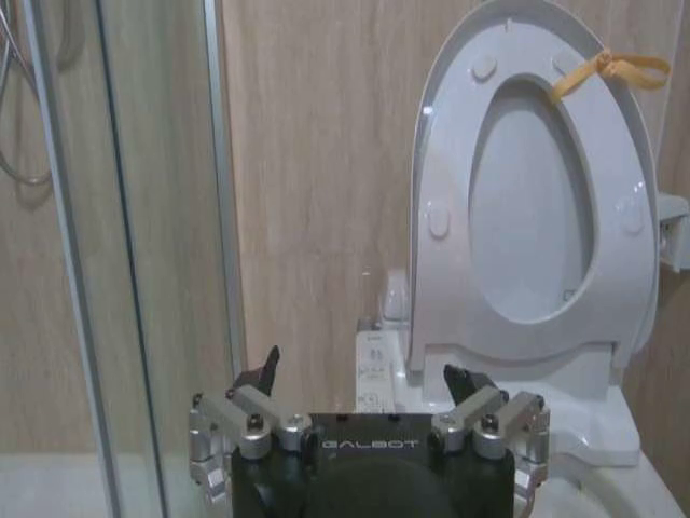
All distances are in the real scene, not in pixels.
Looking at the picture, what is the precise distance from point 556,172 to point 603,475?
368 millimetres

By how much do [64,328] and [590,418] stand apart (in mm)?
1250

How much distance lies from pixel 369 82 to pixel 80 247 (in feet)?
2.15

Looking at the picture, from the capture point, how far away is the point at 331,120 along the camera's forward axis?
88.1 centimetres

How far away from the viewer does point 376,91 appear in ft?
2.85

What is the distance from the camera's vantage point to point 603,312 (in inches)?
22.24

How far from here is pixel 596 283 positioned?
558 millimetres

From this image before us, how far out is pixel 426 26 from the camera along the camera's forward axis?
0.84m

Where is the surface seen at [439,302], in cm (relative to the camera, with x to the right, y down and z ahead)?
(14.9, 4.7, 57.5)

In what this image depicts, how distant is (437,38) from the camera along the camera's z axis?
0.84 metres

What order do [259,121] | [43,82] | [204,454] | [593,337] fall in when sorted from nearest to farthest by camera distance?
[204,454], [43,82], [593,337], [259,121]

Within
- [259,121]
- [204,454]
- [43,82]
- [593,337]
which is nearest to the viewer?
[204,454]

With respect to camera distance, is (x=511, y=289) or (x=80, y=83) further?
(x=511, y=289)

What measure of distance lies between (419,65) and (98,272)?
746 mm

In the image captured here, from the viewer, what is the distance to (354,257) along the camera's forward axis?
36.82 inches

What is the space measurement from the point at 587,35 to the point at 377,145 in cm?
46.1

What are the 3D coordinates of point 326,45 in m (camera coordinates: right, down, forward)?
(-0.055, -0.399, 0.849)

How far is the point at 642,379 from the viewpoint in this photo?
0.90 metres

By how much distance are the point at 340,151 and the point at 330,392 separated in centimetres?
50.1

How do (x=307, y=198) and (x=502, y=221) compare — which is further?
(x=307, y=198)

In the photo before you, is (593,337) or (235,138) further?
(235,138)

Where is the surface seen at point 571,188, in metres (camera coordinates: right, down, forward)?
(0.372, -0.096, 0.579)

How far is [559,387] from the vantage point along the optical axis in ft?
1.98
